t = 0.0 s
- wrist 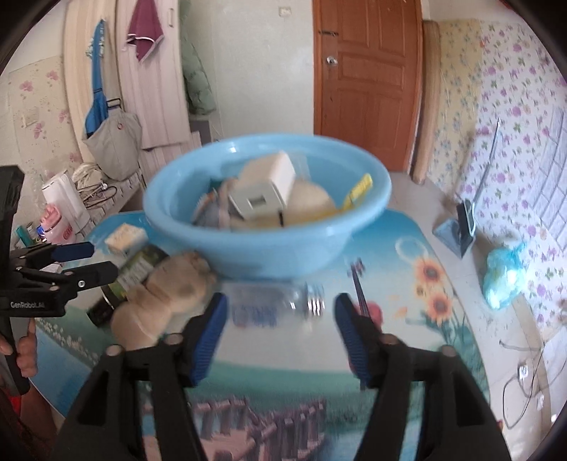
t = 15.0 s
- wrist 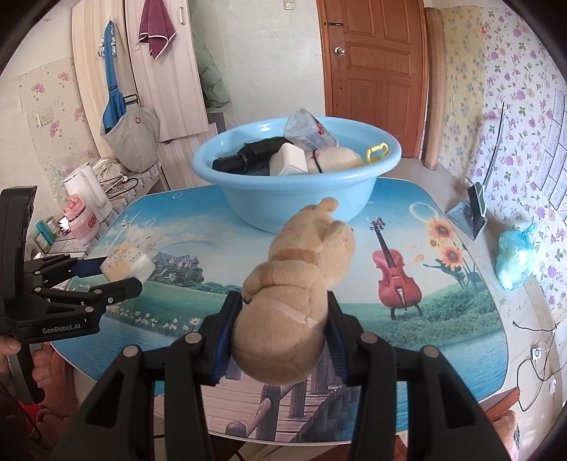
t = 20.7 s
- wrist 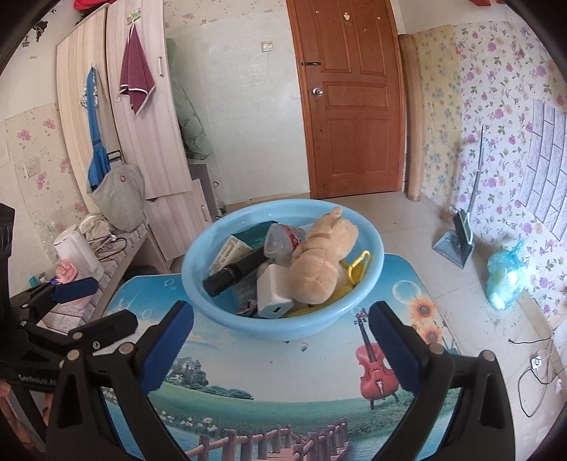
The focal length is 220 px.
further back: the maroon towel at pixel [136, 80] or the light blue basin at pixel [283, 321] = maroon towel
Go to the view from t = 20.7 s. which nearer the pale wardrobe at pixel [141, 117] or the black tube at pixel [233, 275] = black tube
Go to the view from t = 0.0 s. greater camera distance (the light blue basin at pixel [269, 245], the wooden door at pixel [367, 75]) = wooden door
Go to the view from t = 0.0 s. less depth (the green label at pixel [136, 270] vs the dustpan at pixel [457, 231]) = green label
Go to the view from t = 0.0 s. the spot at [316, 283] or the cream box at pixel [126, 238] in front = spot at [316, 283]
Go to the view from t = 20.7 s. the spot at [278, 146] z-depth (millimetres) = 1545
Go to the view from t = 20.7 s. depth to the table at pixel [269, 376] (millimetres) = 217
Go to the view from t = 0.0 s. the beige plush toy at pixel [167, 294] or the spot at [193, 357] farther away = beige plush toy at pixel [167, 294]
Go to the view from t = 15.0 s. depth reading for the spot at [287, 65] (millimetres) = 1181
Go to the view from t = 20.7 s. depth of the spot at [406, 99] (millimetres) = 1302
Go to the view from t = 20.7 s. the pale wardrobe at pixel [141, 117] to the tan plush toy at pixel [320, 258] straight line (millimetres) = 990
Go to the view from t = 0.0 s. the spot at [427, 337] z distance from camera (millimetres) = 155
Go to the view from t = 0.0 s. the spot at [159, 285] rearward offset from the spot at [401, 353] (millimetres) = 95
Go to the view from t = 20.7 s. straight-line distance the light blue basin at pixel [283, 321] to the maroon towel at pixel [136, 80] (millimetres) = 995
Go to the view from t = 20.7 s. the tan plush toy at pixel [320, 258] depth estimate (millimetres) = 185
